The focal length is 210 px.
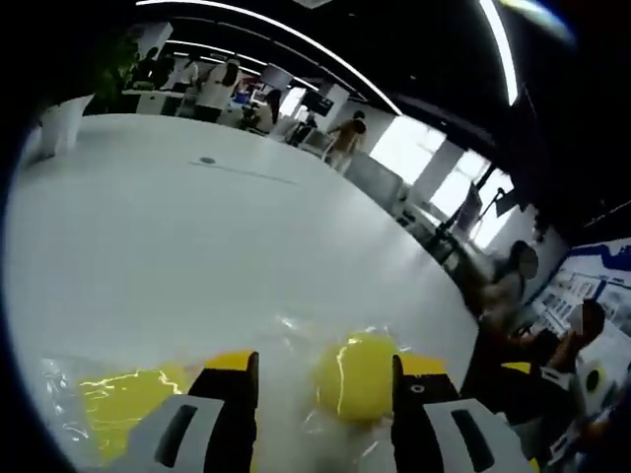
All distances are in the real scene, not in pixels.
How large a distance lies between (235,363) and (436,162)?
531.4 cm

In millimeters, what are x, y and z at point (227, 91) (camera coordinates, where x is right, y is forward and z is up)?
(-1111, 1578, 1869)

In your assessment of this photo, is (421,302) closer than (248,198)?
No

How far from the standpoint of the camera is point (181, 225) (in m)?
0.201

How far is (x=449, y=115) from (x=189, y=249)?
4677 millimetres

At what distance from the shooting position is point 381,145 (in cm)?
496.2

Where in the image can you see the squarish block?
[122, 406]

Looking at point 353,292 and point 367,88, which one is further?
point 367,88

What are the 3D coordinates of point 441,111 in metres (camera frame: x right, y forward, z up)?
(2.319, 2.967, 2.947)

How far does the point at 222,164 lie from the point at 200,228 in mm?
256

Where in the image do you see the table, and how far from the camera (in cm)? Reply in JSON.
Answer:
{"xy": [197, 246], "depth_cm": 19.4}

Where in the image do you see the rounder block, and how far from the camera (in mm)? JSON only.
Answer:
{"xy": [357, 376], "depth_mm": 131}

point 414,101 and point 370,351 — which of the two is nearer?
point 370,351

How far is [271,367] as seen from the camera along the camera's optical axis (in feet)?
0.477

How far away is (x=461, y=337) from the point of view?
35.2 centimetres

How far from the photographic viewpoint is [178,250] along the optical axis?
0.175 meters

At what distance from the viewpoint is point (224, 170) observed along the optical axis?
367 mm

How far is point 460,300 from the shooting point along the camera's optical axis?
1.737 ft

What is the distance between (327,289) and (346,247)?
5.32 inches

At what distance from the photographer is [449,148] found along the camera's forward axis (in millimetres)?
3816
